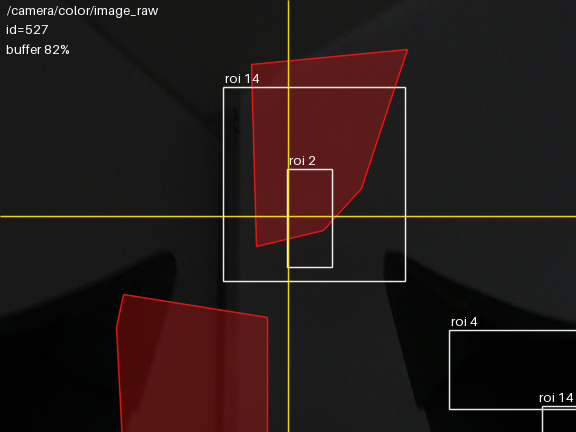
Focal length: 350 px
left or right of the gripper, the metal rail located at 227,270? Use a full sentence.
With the gripper as reference, the metal rail located at 227,270 sits to the left.
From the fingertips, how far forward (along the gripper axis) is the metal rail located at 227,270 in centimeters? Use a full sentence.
Counting only the direction the gripper points, the metal rail located at 227,270 is ahead of the jaw tips by 18.9 centimetres.
